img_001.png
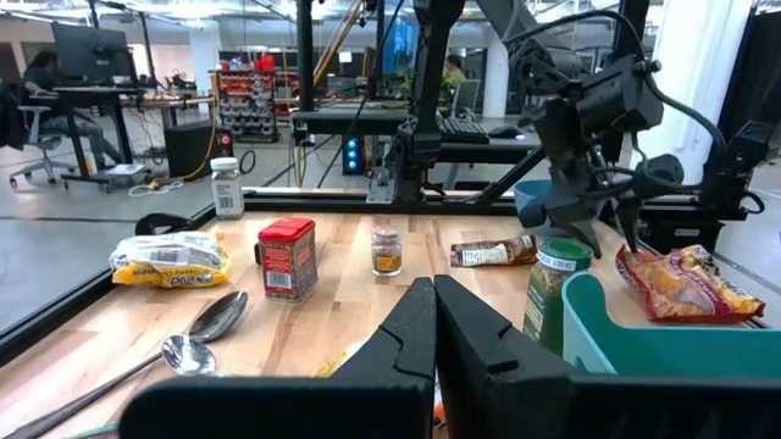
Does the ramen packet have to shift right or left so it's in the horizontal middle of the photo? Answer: right
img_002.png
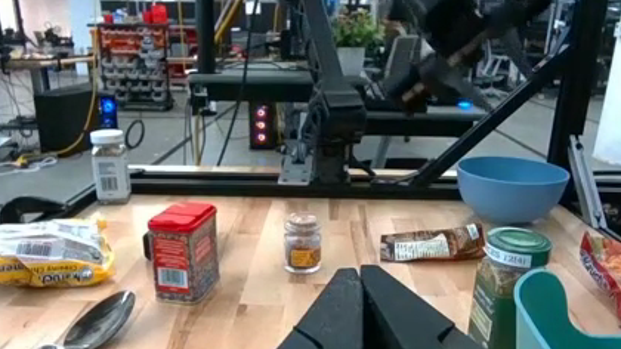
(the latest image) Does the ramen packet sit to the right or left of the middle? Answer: left
